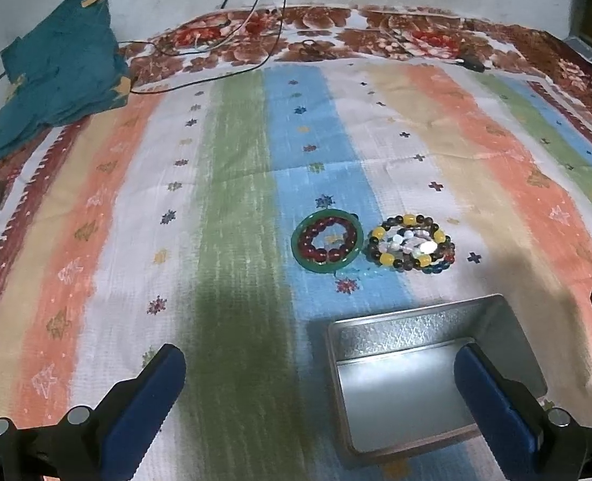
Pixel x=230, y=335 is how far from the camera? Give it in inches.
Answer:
The distance from the camera to pixel x=230, y=335 is 10.8 inches.
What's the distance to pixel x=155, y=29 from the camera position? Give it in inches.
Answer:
The z-distance from the camera to pixel x=155, y=29 is 32.7 inches.
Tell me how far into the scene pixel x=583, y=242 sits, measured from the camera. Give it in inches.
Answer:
The camera is separated from pixel x=583, y=242 by 12.7 inches.
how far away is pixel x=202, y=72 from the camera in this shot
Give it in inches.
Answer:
Pixel x=202, y=72 appears at a camera distance of 27.1 inches.
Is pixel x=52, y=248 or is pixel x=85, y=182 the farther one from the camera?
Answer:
For pixel x=52, y=248 versus pixel x=85, y=182, the deeper object is pixel x=85, y=182.
